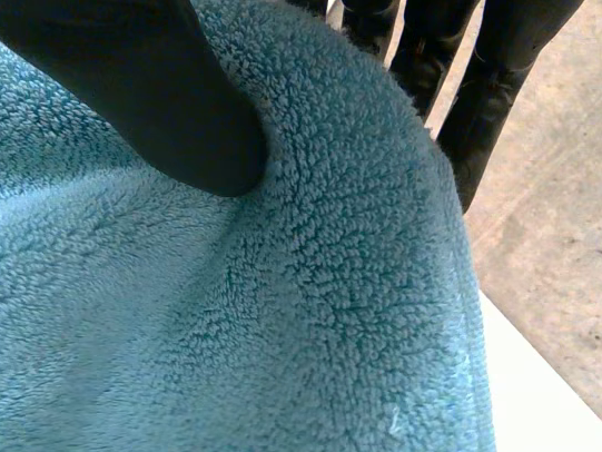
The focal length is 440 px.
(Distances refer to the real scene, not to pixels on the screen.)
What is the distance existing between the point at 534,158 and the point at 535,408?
1.160 feet

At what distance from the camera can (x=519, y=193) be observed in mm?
673

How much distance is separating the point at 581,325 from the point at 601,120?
0.289m

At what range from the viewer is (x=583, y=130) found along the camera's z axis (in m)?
0.612

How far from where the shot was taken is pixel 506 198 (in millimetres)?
687

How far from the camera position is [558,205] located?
635 mm

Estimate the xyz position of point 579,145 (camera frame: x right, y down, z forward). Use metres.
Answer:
(0.400, -0.116, 0.617)

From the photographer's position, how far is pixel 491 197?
0.704 m

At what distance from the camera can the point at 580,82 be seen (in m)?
0.614

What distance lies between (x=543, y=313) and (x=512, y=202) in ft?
0.568

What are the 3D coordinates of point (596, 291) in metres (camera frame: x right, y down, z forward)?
(0.411, 0.090, 0.602)

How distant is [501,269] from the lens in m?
0.692

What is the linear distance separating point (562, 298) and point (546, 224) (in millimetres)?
110

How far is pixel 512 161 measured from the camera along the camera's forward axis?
2.231ft

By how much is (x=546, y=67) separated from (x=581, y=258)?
289mm

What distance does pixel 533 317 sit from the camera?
0.657 metres

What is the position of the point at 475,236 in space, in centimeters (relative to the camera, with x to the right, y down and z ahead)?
(28.9, 1.7, 72.2)
